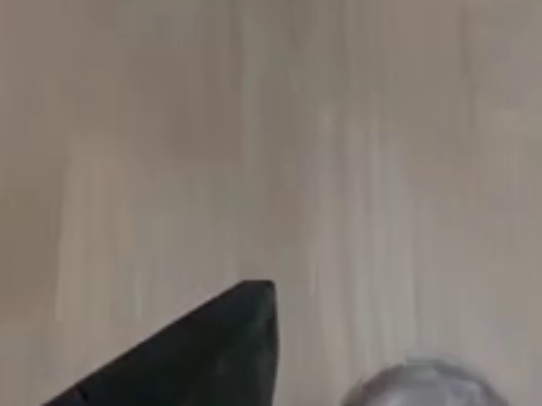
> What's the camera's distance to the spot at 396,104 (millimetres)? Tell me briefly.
The range from the camera to the spot at 396,104 is 237 millimetres.
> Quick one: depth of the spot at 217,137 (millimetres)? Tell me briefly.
From the viewpoint of this photo, the spot at 217,137 is 238 millimetres away.
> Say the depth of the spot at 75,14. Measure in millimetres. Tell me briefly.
In camera coordinates, the spot at 75,14 has a depth of 255 millimetres.
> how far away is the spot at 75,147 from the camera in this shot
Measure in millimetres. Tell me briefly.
Seen from the camera, the spot at 75,147 lies at a depth of 241 millimetres.
